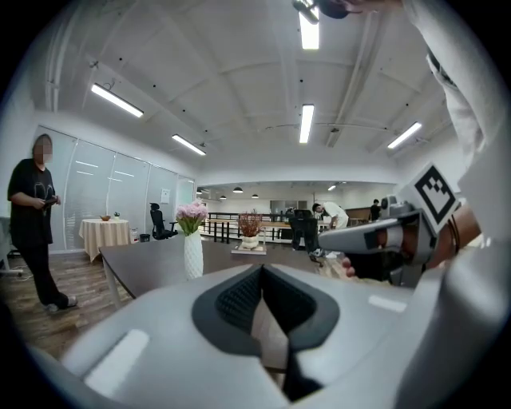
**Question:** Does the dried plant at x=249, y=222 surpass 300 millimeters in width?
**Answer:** no

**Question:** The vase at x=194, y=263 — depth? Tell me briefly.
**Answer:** Measured from the camera, the vase at x=194, y=263 is 382 millimeters away.

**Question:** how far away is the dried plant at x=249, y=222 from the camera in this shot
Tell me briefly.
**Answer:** From where the picture was taken, the dried plant at x=249, y=222 is about 785 millimeters away.

